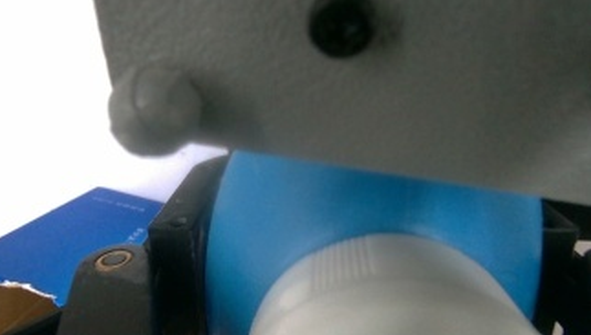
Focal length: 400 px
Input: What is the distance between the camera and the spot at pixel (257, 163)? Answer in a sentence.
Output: Looking through the camera, the spot at pixel (257, 163) is about 0.070 m away.
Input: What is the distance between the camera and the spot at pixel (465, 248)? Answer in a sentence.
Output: Looking through the camera, the spot at pixel (465, 248) is about 0.064 m away.
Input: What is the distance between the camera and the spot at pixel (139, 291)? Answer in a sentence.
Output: Looking through the camera, the spot at pixel (139, 291) is about 0.062 m away.
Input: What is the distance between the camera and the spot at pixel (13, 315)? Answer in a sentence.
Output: Looking through the camera, the spot at pixel (13, 315) is about 0.300 m away.
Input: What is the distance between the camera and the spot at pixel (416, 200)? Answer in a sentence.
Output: Looking through the camera, the spot at pixel (416, 200) is about 0.062 m away.
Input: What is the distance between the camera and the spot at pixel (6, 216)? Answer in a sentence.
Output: Looking through the camera, the spot at pixel (6, 216) is about 0.398 m away.
